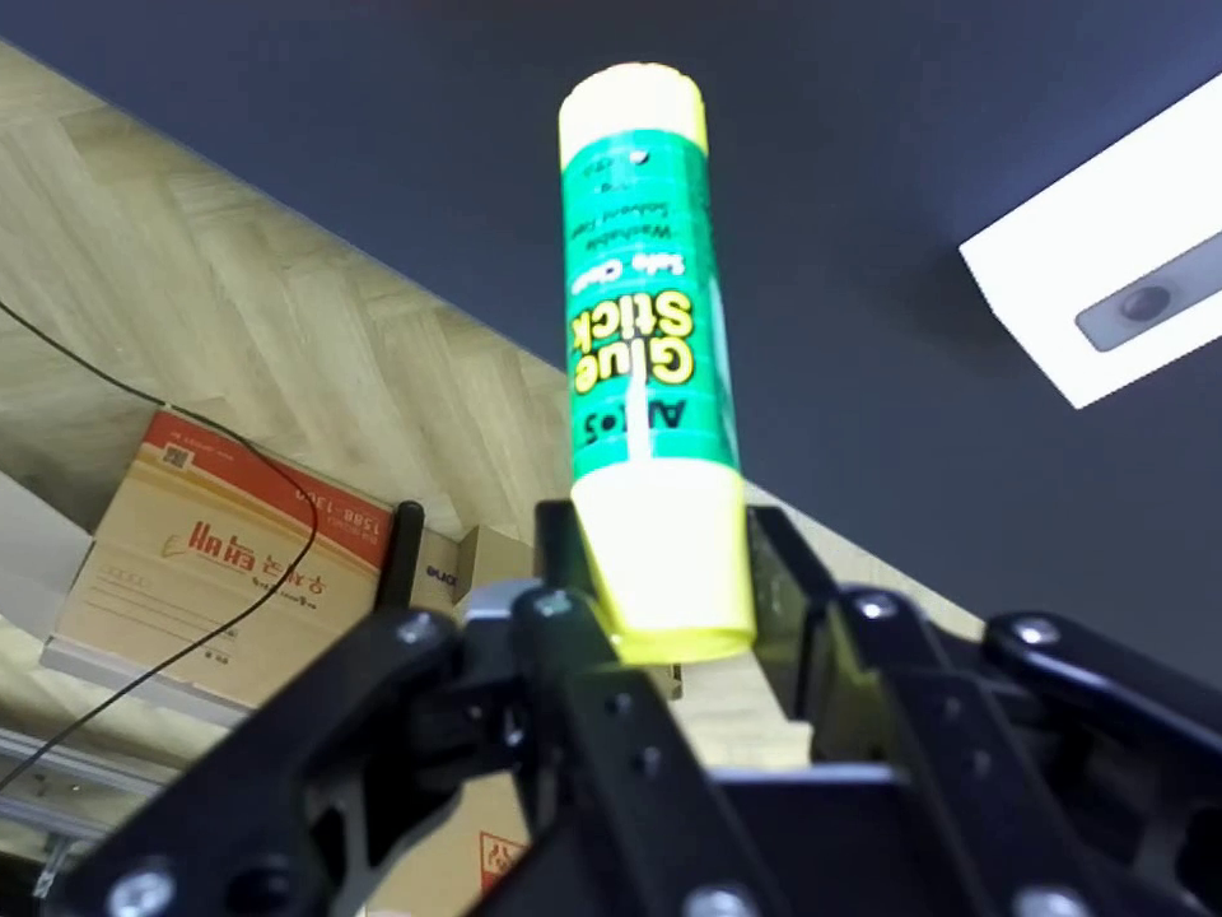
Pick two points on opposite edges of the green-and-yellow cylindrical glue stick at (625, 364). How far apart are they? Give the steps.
True size ≈ 2.8 cm
Edge pixels: (569, 369), (726, 356)
Size in pixels = √((726 - 569)² + (369 - 356)²) = 158 px
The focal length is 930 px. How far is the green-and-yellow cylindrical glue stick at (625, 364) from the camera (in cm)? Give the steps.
Distance = focal length · true size / size in pixels = 930 · 2.8 / 158 = 16.5 cm
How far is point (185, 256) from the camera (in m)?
1.275
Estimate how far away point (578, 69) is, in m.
0.335
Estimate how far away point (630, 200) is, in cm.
17.3
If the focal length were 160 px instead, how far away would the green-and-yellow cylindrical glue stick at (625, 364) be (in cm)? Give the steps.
Distance = focal length · true size / size in pixels = 160 · 2.8 / 158 = 2.8 cm
